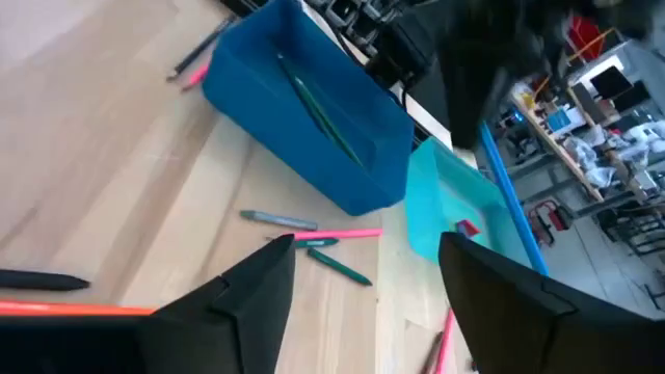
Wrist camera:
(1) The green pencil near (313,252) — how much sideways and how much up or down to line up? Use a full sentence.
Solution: The lateral and vertical move bringing the gripper in line with the green pencil near (313,252) is 3.3cm to the left and 12.5cm down.
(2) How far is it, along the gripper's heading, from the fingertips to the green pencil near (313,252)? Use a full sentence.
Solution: The forward distance from the fingertips along the approach axis to the green pencil near (313,252) is 20.2cm.
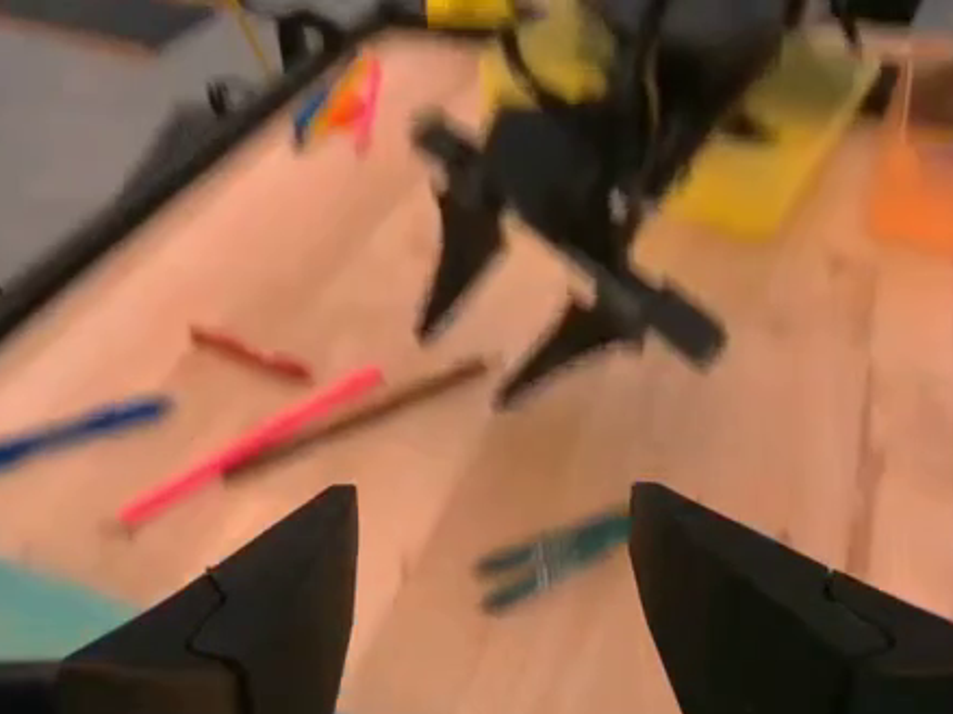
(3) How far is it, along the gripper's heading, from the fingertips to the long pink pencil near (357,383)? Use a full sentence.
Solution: The forward distance from the fingertips along the approach axis to the long pink pencil near (357,383) is 28.8cm.
